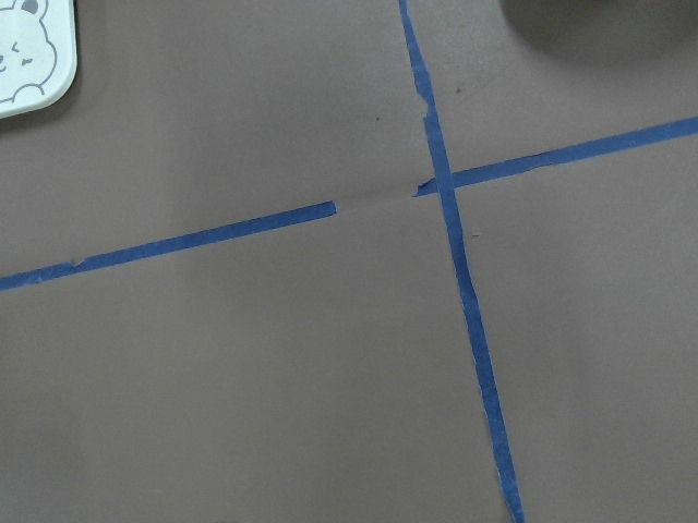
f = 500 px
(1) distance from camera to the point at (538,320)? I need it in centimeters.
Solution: 30.5
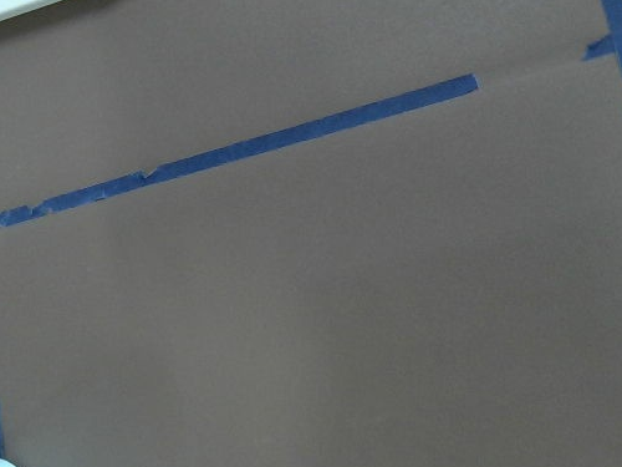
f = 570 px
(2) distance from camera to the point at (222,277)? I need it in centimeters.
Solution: 32.7
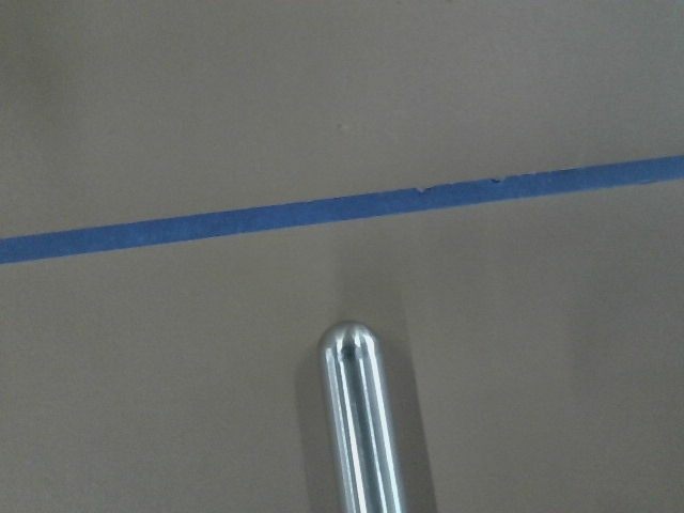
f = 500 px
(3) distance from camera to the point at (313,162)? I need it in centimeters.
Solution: 20.0
